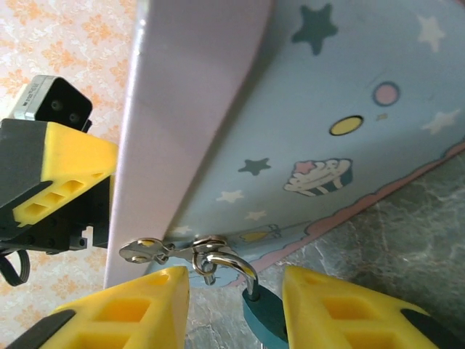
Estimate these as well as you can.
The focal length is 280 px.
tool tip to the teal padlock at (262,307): 0.02 m.
